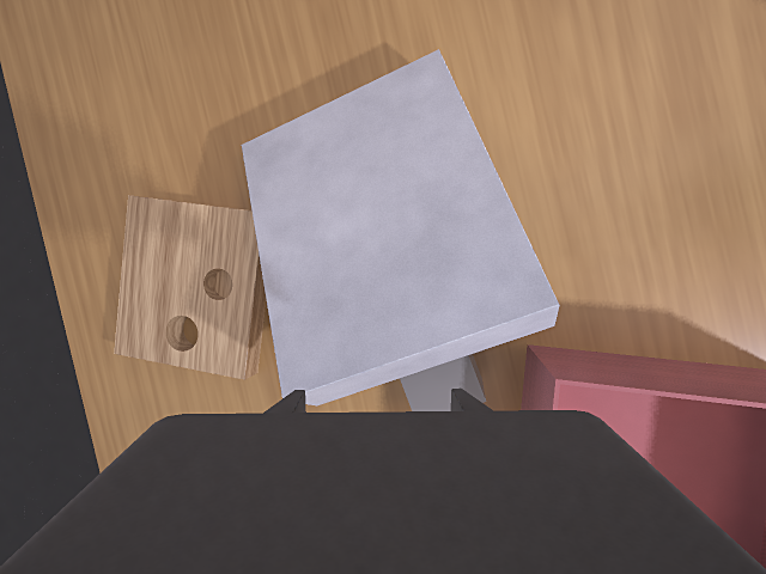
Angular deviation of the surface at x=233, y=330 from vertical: 90 deg
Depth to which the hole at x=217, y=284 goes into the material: 1.4 centimetres
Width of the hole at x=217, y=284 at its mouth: 2.4 centimetres
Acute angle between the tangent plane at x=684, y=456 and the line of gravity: 90 deg
